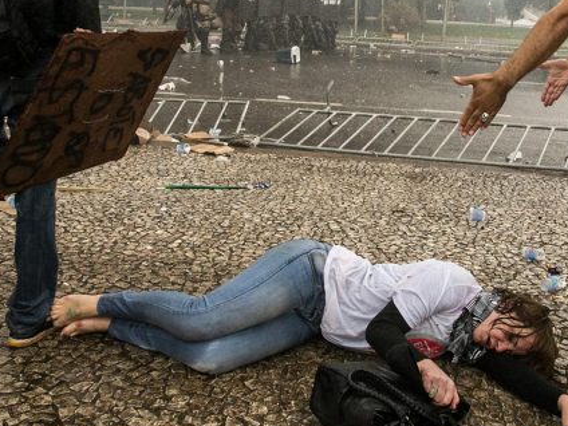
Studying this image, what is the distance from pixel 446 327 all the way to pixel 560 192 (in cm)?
314

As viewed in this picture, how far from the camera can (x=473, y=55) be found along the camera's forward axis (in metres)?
18.8

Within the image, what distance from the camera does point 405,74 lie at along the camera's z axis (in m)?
13.7

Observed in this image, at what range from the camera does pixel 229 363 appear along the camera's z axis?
2722 millimetres

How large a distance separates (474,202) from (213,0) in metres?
11.7

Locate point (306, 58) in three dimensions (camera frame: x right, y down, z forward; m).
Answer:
(0.49, -3.26, 15.80)

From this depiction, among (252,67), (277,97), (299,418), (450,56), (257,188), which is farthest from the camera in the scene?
(450,56)

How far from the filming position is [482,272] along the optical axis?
380 centimetres

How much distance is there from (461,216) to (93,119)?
2.71m

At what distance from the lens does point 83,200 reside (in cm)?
495

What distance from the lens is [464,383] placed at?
2.73 meters

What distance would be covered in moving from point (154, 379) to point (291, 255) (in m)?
0.62

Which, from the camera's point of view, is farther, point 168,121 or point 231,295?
point 168,121

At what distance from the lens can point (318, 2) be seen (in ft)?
56.1

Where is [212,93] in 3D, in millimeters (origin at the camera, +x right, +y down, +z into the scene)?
(-921, -1605, 10170)

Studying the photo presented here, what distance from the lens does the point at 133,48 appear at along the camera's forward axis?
269cm

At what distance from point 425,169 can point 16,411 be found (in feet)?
13.4

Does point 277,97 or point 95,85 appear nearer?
point 95,85

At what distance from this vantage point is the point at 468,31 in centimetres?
2760

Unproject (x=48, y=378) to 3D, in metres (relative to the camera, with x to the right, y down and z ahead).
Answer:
(-0.77, 0.54, 2.73)

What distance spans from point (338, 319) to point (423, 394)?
0.49 m

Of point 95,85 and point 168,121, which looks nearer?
point 95,85

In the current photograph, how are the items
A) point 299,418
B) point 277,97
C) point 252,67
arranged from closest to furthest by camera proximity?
1. point 299,418
2. point 277,97
3. point 252,67
